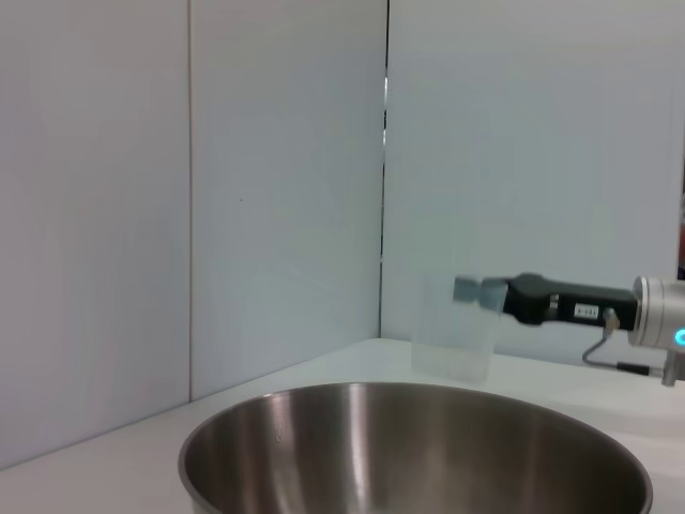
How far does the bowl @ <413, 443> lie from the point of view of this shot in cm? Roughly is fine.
41 centimeters

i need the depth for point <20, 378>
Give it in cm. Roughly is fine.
50 centimeters

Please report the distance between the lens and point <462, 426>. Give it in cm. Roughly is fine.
40 centimeters

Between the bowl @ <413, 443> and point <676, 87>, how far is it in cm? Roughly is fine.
60 centimeters

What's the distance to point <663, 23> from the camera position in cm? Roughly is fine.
78 centimeters

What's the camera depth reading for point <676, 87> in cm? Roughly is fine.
77 centimeters

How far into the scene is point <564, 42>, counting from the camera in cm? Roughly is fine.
83 centimeters

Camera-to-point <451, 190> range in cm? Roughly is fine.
92 centimeters

